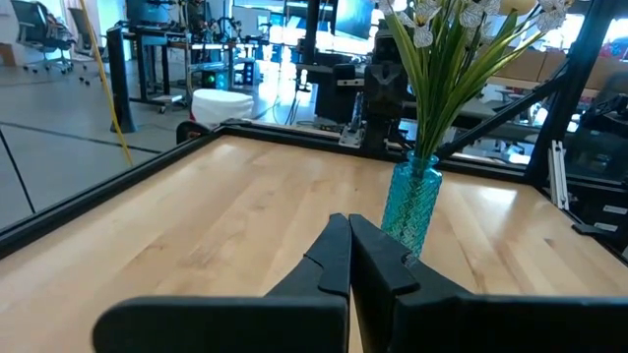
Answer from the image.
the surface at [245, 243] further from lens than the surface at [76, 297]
yes
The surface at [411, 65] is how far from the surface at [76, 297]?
38.6cm
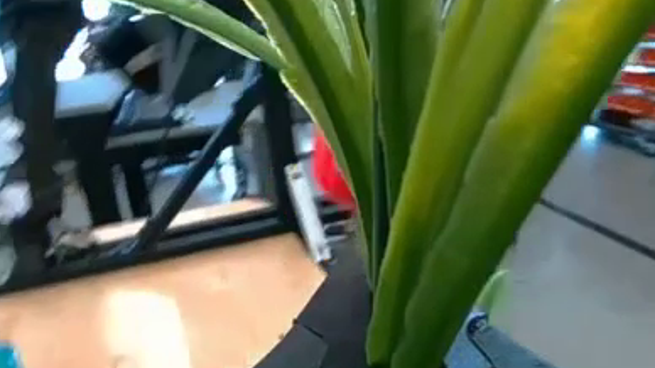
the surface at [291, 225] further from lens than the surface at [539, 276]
no
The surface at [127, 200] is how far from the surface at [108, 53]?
101.6cm
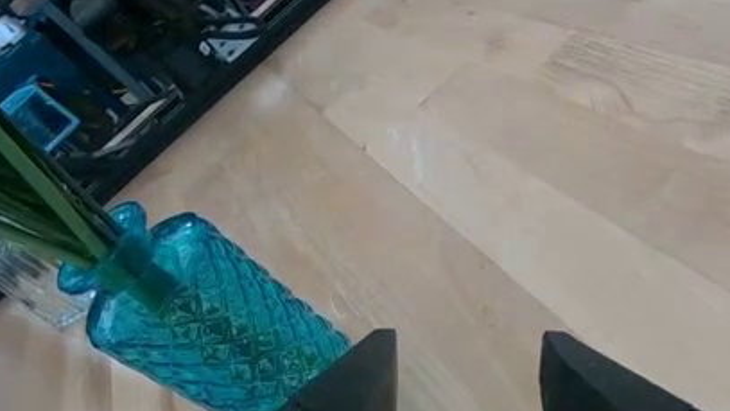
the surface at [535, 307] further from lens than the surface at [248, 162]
no
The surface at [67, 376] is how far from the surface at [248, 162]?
21.5cm
